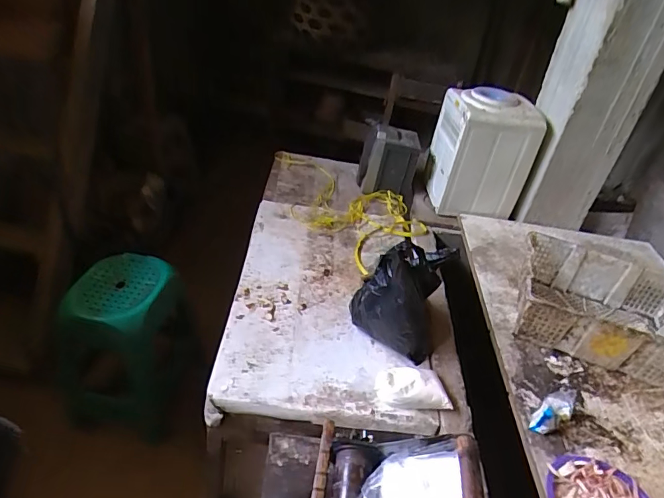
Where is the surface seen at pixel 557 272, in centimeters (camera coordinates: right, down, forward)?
(72.6, 7.6, 147.2)

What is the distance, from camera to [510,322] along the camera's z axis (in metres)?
1.330

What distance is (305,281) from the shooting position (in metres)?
1.368

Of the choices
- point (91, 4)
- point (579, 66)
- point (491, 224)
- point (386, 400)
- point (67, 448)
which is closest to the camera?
point (386, 400)

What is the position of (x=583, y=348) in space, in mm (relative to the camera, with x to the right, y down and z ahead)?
(674, 267, 1223)

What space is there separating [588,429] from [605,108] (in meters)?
1.100

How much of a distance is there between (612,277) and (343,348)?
89.1cm

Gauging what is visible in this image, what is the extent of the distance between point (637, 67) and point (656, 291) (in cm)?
73.0

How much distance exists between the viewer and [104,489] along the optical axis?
4.396 ft

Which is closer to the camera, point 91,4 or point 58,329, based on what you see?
point 91,4

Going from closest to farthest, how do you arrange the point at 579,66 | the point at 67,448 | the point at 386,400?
the point at 386,400 < the point at 67,448 < the point at 579,66

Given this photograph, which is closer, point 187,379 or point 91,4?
point 91,4

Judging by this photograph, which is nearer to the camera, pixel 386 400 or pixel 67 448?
pixel 386 400

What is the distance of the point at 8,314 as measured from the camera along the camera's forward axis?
163.7 centimetres

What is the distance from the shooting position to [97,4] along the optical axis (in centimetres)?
119.7

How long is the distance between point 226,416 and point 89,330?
89.9 centimetres

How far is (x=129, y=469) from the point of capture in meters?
1.389

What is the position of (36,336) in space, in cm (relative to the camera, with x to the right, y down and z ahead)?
(-107.5, 31.9, 165.7)

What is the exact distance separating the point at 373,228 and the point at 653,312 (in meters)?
0.933

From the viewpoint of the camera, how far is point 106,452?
1395 millimetres

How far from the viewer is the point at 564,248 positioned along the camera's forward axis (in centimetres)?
143.9

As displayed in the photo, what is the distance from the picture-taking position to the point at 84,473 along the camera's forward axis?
1.345 meters

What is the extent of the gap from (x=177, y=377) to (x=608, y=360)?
140.2 centimetres
